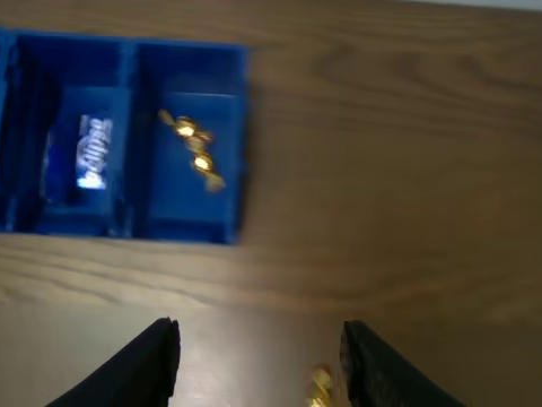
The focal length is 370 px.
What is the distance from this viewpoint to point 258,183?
14.79 inches

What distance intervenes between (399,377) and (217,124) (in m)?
0.34

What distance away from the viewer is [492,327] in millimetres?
366

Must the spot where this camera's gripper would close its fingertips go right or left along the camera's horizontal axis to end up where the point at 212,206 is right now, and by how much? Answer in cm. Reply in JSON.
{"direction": "left", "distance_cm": 5.6}

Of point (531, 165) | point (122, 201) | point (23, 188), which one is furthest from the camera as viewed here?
point (531, 165)

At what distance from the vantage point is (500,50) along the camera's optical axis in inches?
16.75

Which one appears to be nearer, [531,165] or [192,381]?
[192,381]

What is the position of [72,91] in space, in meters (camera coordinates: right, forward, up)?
(-0.202, 0.372, 0.114)

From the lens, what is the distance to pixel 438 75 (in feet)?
1.36

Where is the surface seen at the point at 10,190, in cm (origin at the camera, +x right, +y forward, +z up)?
(-21.8, 30.4, 1.1)

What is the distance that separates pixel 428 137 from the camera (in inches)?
15.70

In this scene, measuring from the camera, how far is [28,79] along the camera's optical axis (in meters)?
0.32

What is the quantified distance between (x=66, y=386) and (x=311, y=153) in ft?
1.05

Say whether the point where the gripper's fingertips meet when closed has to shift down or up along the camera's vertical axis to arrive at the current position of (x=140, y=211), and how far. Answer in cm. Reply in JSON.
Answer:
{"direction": "up", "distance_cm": 2.4}

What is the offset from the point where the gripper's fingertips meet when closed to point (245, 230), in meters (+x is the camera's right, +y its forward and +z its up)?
(-0.024, 0.267, 0.005)

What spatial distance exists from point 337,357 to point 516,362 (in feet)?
0.58

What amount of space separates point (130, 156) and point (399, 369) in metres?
0.28

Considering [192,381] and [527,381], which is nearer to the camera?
[192,381]

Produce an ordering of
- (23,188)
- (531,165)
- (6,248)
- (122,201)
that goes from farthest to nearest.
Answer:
1. (531,165)
2. (6,248)
3. (23,188)
4. (122,201)

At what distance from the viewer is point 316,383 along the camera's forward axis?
1.125 ft

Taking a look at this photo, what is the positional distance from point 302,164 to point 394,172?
98mm

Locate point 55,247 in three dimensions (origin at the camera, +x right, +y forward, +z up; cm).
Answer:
(-20.7, 34.9, -4.2)

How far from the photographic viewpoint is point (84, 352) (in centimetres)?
33.4

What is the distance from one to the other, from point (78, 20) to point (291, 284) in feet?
1.18

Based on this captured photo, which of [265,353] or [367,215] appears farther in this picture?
[367,215]

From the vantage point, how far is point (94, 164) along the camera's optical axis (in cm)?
33.6

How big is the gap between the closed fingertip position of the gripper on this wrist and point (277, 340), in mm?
269
